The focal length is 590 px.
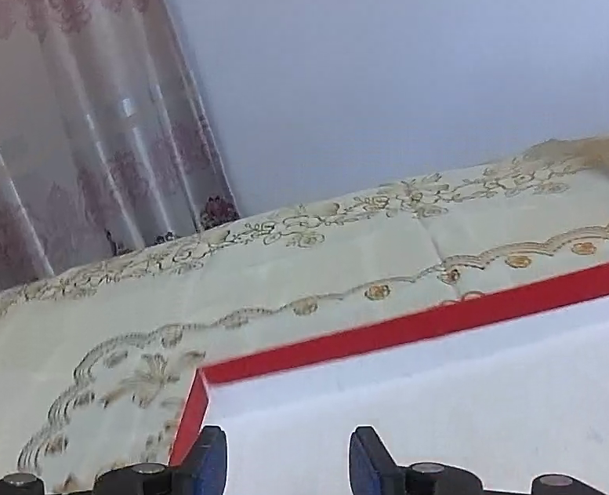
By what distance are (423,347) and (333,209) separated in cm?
32.5

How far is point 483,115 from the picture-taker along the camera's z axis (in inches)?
44.68

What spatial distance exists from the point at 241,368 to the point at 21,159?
2.743 ft

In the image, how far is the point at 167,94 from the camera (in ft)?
4.360

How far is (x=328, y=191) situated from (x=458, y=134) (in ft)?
1.071

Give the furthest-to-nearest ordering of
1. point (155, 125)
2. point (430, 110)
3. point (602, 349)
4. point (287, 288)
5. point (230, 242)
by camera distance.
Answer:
point (155, 125)
point (430, 110)
point (230, 242)
point (287, 288)
point (602, 349)

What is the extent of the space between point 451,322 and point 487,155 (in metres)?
0.943

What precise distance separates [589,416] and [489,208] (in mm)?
299

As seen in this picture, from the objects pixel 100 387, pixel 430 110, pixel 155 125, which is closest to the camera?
pixel 100 387

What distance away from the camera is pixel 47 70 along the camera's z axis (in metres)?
1.032

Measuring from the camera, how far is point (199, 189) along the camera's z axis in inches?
55.49

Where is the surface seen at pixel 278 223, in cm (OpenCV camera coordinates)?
(-2.7, -2.5, 61.6)

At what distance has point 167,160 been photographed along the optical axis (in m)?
1.336

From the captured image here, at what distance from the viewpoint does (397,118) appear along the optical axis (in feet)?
3.954

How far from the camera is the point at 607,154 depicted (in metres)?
0.570

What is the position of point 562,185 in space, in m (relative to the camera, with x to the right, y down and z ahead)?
(0.247, -0.063, 0.525)

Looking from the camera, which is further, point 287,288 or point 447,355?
point 287,288

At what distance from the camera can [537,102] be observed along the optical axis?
108.1 cm

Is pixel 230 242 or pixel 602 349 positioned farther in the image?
pixel 230 242

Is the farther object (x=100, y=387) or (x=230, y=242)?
(x=230, y=242)

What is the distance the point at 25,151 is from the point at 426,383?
91.6cm

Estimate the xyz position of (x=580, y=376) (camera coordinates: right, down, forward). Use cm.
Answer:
(13.9, 6.2, 26.7)

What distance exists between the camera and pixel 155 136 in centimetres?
130.3
